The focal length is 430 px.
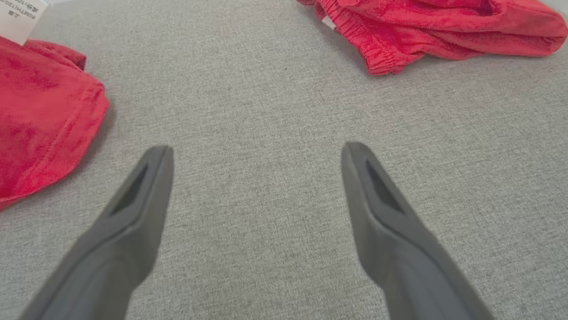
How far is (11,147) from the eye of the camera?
0.725ft

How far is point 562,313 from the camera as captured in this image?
7.10 inches

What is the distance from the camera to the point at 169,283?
0.197m

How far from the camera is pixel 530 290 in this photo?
0.187m

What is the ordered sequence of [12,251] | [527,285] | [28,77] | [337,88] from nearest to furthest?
[527,285] < [12,251] < [28,77] < [337,88]

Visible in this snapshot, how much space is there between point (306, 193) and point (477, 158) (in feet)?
0.315

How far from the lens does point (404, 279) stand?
0.244ft

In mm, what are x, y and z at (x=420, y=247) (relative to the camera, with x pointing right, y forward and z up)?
(25, 78, -16)

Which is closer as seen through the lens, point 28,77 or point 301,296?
point 301,296

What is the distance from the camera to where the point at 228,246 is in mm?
207

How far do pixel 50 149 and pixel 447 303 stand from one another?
22.8 cm

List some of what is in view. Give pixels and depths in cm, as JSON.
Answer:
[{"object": "label", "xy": [14, 9], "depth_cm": 22.2}]

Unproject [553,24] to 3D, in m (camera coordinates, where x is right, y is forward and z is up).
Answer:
(0.174, 0.270, 0.088)

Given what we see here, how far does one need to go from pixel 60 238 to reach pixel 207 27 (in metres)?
0.206

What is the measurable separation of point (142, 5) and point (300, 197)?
284 millimetres

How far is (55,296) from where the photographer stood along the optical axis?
66 mm

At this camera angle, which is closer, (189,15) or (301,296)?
(301,296)

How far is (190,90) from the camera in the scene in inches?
11.06
